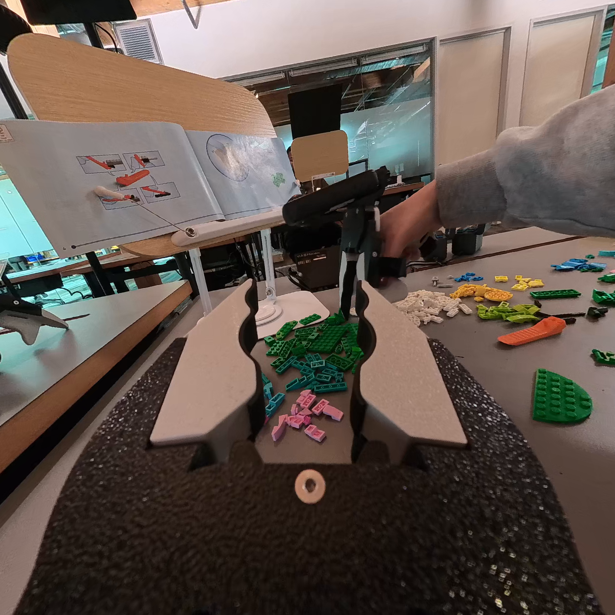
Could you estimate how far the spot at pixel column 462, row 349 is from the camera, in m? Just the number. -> 0.278
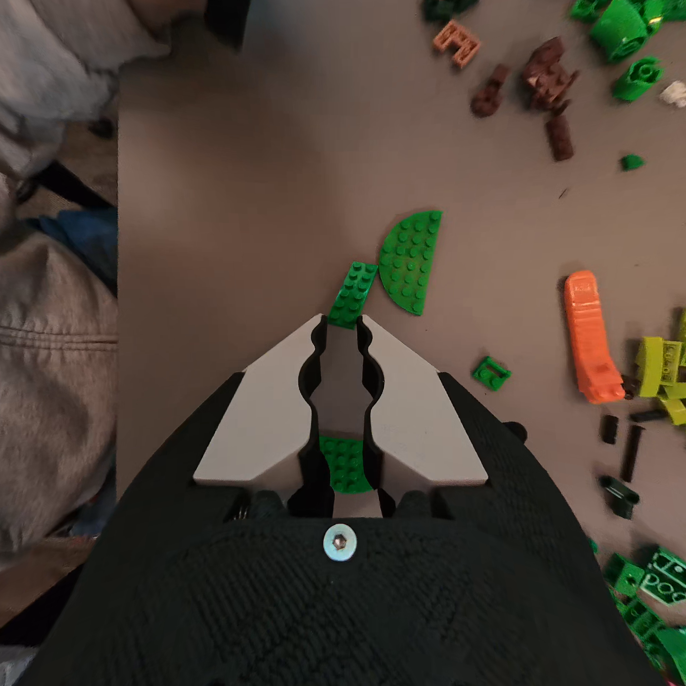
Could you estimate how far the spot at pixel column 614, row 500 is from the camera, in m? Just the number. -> 0.161
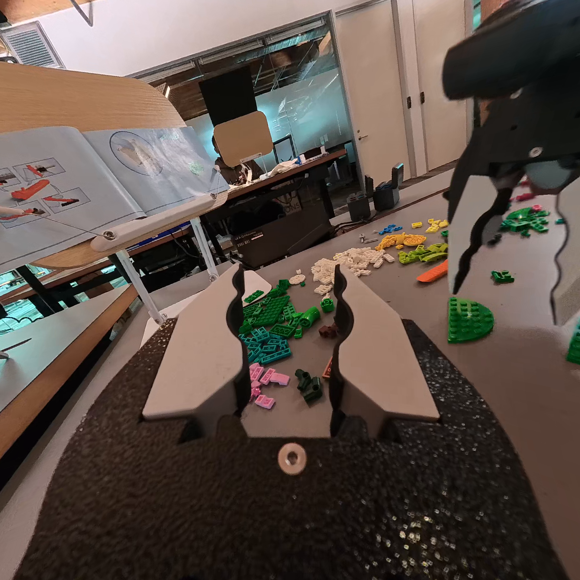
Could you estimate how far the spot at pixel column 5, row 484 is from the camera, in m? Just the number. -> 0.226
